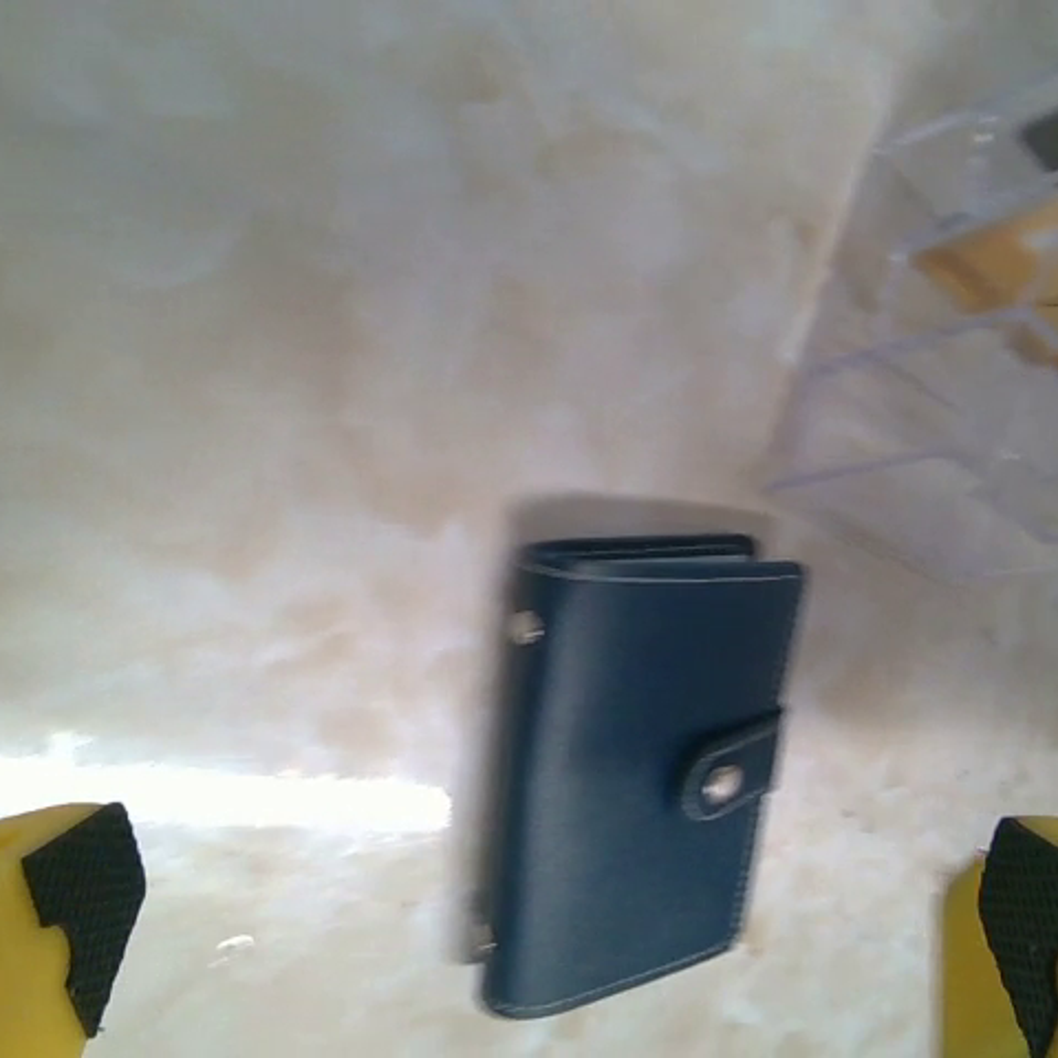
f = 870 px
Along whichever side is longest, how long is the card holder?
About 11.8 cm.

